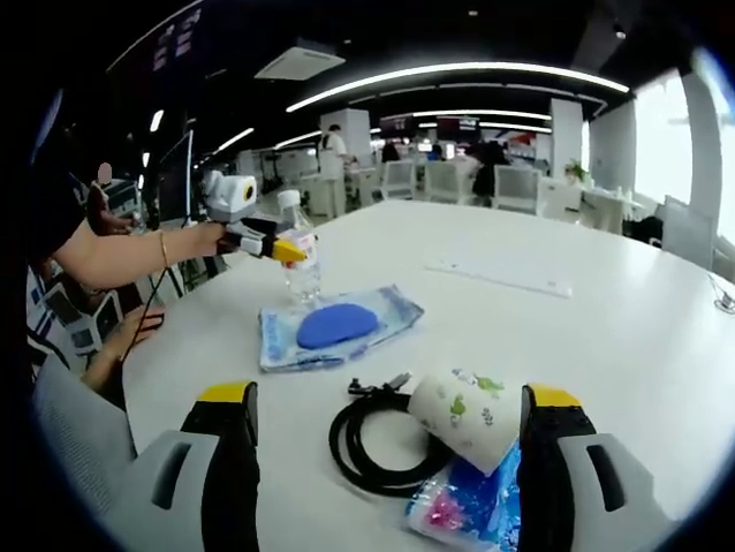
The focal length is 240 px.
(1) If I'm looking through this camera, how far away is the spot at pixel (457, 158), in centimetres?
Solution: 223.0 cm
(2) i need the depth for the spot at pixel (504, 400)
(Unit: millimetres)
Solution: 125 mm
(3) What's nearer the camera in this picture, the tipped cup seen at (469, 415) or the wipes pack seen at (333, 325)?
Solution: the tipped cup
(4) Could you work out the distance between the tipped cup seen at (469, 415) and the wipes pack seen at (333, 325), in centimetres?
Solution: 22.3 cm
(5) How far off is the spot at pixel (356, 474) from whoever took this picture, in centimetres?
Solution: 14.8 cm
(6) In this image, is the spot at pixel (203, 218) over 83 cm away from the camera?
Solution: nope
